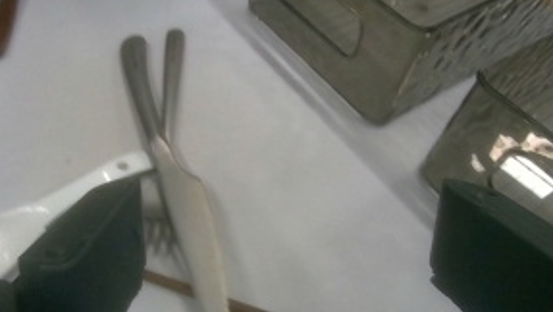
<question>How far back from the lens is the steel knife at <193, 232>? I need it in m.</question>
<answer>0.201</answer>
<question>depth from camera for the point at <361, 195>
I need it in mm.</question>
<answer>246</answer>
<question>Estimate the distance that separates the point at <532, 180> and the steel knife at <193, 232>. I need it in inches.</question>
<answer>6.3</answer>
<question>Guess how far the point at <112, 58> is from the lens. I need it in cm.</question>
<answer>28.7</answer>
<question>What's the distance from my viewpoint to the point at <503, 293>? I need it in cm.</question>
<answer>7.9</answer>
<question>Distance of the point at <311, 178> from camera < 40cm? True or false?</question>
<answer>true</answer>
